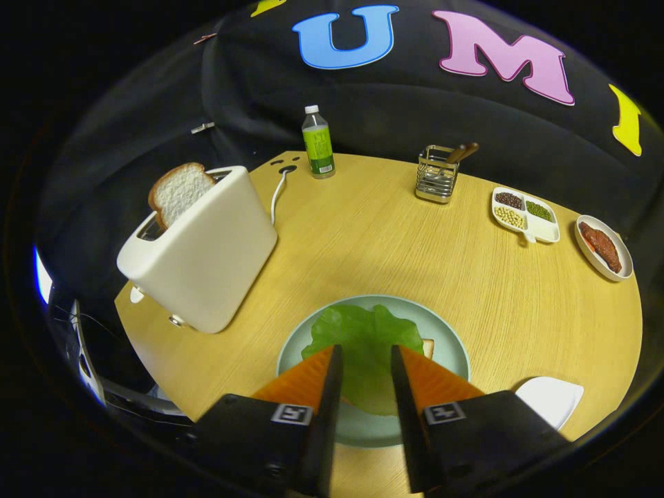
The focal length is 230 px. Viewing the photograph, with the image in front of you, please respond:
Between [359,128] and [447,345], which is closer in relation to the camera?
[447,345]

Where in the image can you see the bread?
(427, 346)

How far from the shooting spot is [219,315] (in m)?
0.266

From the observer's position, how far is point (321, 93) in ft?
1.832

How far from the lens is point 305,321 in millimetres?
241

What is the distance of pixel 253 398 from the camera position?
2.76 inches

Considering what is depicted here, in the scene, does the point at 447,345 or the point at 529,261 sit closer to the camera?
the point at 447,345

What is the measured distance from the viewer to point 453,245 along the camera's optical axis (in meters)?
0.333

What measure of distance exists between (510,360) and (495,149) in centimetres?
57.6

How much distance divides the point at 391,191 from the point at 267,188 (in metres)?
0.326

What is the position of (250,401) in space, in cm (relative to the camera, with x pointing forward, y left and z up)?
(6.8, 3.7, -6.9)

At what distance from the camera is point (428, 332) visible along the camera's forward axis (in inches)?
8.80

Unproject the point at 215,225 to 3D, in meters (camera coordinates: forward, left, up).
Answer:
(0.241, 0.138, 0.033)

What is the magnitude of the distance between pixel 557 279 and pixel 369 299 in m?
0.326

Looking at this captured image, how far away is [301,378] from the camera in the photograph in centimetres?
9.8

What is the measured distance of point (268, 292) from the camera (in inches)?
12.60

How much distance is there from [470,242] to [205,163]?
1.084m

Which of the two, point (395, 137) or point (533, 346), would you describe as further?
point (395, 137)

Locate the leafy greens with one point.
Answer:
[364,338]
